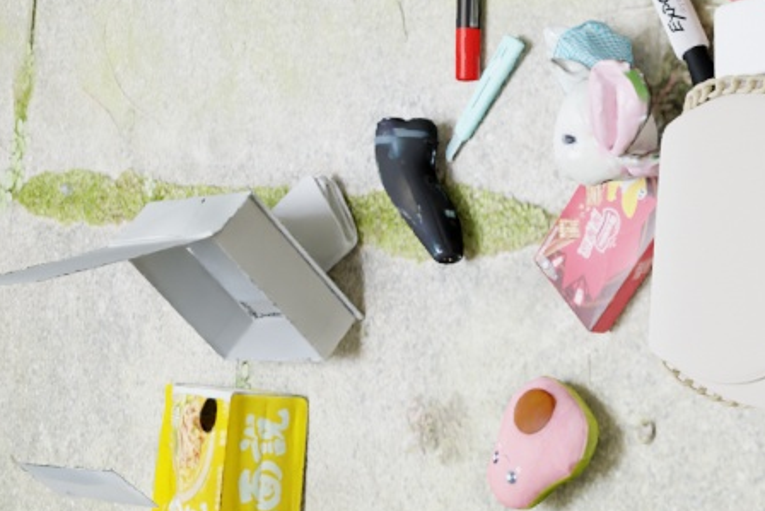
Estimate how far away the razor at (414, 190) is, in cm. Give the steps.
Opposite edges: (401, 117), (438, 262)
True span across the view ≈ 12.5 cm
Span in pixels = √((438 − 401)² + (262 − 117)²) = 150 px
Focal length ≈ 1570 px
Depth = focal length × true span / span in pixels = 1570 × 12.5 / 150 = 130.8 cm
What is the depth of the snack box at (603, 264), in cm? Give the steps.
Opposite edges: (657, 179), (571, 309)
True span across the view ≈ 11.8 cm
Span in pixels = √((657 − 571)² + (309 − 179)²) = 156 px
Depth = focal length × true span / span in pixels = 1570 × 11.8 / 156 = 118.8 cm
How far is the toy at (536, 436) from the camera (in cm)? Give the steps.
Opposite edges: (489, 487), (590, 407)
True span across the view ≈ 9.9 cm
Span in pixels = √((590 − 489)² + (487 − 407)²) = 129 px
Depth = focal length × true span / span in pixels = 1570 × 9.9 / 129 = 120.5 cm
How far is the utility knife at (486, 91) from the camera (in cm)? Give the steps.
Opposite edges: (519, 36), (444, 158)
True span across the view ≈ 11.8 cm
Span in pixels = √((519 − 444)² + (158 − 36)²) = 143 px
Depth = focal length × true span / span in pixels = 1570 × 11.8 / 143 = 129.6 cm
